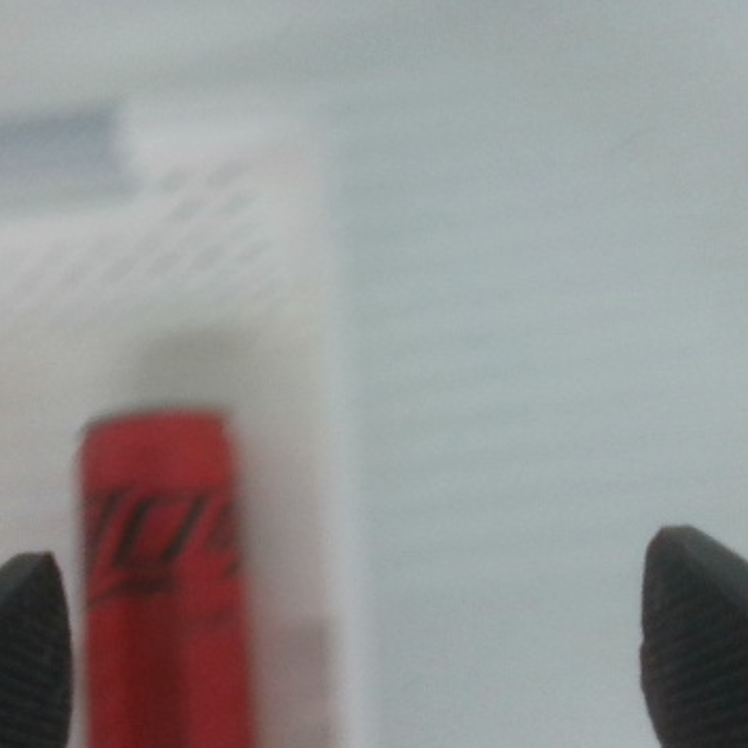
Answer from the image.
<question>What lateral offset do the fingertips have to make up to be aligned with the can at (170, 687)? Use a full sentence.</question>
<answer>To line the gripper up with the can, it needs to move 5.3 cm left.</answer>
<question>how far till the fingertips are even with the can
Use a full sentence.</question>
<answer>The can lies ahead of the gripper tips, along the gripper axis, by 13.1 cm.</answer>
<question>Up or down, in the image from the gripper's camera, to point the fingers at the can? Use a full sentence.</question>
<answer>Aiming the end effector at the can requires, in the camera image, a move down.</answer>
